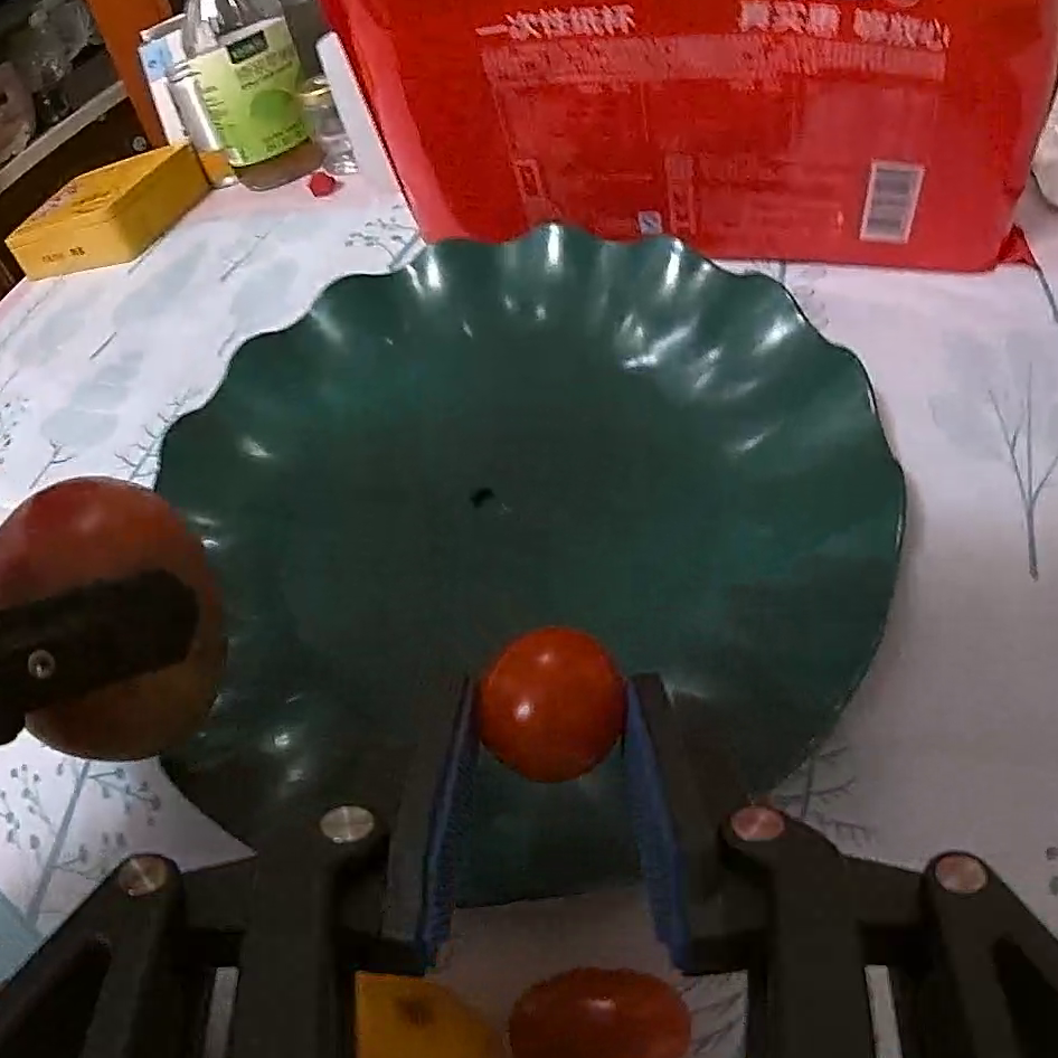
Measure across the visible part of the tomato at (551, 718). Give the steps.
Physical size ≈ 2.6 cm
Opposite edges: (551, 627), (551, 783)
Size in pixels = 783 - 627 = 156 px
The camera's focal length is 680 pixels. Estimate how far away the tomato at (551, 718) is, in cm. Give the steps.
Distance from the camera = focal length · physical size / size in pixels = 680 · 2.6 / 156 = 11.3 cm
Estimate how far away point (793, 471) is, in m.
0.19
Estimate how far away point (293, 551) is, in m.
0.21
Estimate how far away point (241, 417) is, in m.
0.24
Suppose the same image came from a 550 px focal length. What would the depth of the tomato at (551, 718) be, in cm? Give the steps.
Distance from the camera = focal length · physical size / size in pixels = 550 · 2.6 / 156 = 9.2 cm
